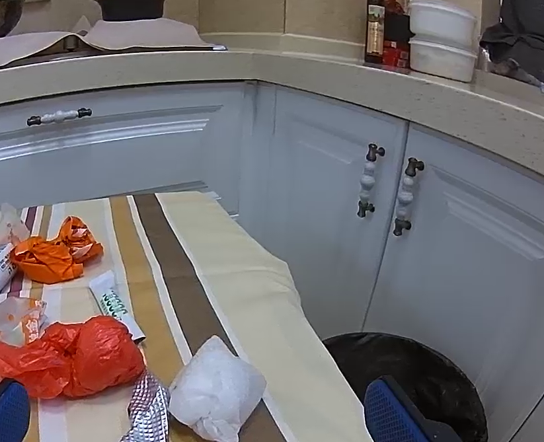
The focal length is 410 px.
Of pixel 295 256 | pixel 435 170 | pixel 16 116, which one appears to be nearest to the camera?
pixel 435 170

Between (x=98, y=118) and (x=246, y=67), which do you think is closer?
(x=98, y=118)

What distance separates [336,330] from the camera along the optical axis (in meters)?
0.783

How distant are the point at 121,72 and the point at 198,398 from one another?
2.099 ft

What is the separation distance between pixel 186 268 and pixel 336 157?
1.366 ft

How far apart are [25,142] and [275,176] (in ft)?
1.660

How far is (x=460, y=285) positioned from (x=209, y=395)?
1.463 ft

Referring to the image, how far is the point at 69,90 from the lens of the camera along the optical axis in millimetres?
628

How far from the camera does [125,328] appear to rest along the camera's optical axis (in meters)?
0.224

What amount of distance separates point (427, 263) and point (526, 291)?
16.6 centimetres

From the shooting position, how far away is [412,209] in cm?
58.4

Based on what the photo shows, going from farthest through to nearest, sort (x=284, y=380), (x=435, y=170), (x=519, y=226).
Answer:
(x=435, y=170) → (x=519, y=226) → (x=284, y=380)

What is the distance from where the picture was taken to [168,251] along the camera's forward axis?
390mm

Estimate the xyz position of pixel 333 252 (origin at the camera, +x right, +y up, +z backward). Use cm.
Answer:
(11.4, -5.5, -75.2)

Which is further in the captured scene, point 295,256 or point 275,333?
point 295,256

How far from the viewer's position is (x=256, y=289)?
34.3 centimetres

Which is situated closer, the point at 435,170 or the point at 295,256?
the point at 435,170

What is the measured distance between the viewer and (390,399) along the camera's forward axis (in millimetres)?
98

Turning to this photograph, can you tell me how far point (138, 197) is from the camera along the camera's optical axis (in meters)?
0.511

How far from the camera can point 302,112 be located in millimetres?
756

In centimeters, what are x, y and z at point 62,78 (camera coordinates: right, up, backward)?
(-34.9, 25.8, -61.2)

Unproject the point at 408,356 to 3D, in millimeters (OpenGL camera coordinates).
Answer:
(206, -189, -552)

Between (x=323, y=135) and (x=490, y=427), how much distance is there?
0.551m
